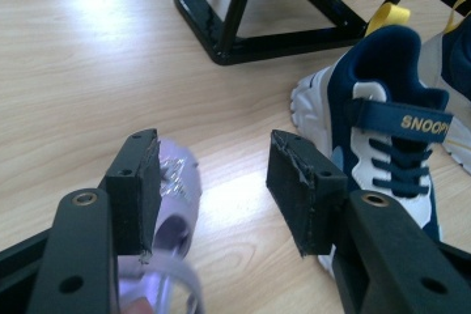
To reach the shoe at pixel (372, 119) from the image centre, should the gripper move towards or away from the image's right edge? towards
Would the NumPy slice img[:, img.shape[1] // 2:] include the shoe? yes
